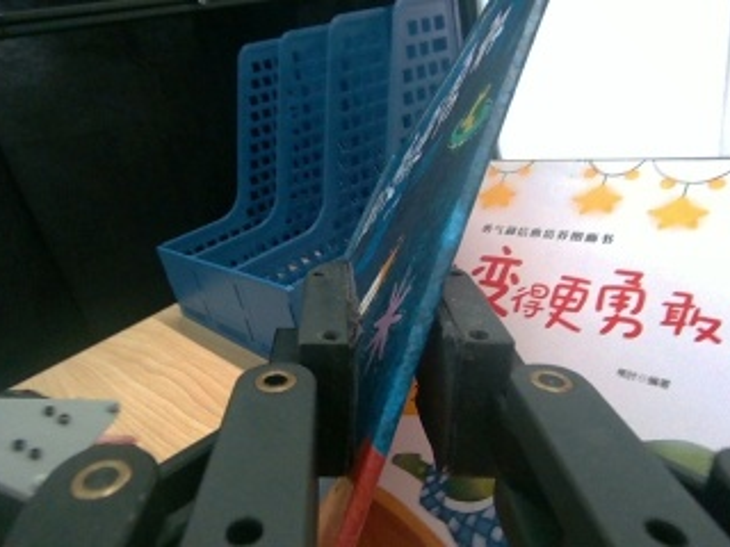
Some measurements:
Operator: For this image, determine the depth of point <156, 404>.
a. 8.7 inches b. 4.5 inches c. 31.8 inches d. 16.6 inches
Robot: d. 16.6 inches
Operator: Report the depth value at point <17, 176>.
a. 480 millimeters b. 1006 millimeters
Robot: b. 1006 millimeters
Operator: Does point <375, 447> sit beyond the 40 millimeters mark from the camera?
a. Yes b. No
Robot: a. Yes
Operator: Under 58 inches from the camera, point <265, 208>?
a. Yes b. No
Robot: a. Yes
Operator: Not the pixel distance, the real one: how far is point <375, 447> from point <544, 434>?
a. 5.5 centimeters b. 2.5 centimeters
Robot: b. 2.5 centimeters
